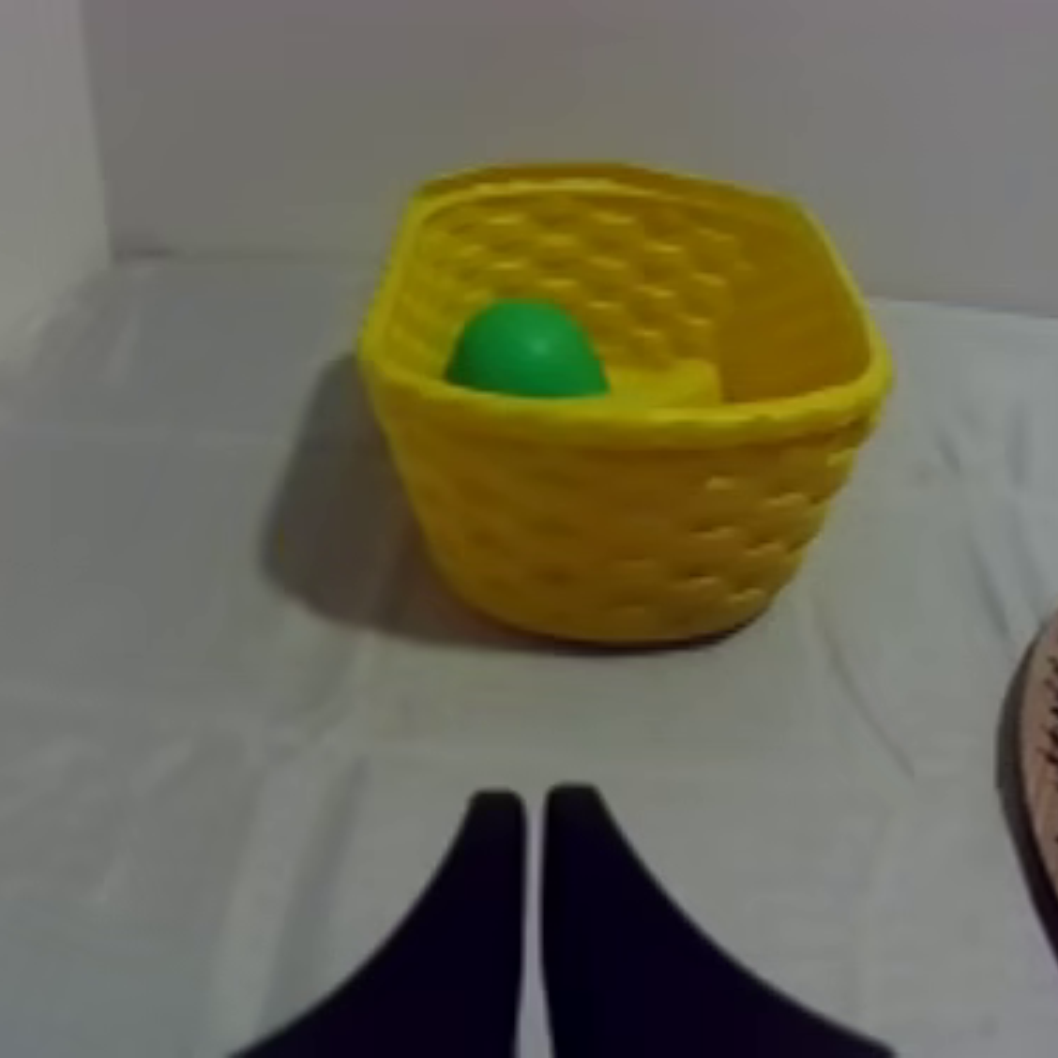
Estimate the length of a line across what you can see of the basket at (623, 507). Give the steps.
Physical size ≈ 16.1 cm
Edges: (361, 354), (855, 453)
Size in pixels = √((855 - 361)² + (453 - 354)²) = 504 px
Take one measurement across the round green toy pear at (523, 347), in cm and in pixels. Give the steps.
Physical size ≈ 5.6 cm
Edges: (457, 347), (592, 347)
Size in pixels = 592 - 457 = 135 px
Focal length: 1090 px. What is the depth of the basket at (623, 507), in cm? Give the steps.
Depth = focal length × physical size / size in pixels = 1090 × 16.1 / 504 = 34.8 cm
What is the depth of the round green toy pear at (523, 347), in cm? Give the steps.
Depth = focal length × physical size / size in pixels = 1090 × 5.6 / 135 = 45.2 cm
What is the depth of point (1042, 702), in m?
0.353
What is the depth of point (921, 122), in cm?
58.8
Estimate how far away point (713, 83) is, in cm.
59.5
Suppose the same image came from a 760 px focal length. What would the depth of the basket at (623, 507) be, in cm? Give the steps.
Depth = focal length × physical size / size in pixels = 760 × 16.1 / 504 = 24.3 cm
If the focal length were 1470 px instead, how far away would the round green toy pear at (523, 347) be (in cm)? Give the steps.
Depth = focal length × physical size / size in pixels = 1470 × 5.6 / 135 = 61.0 cm
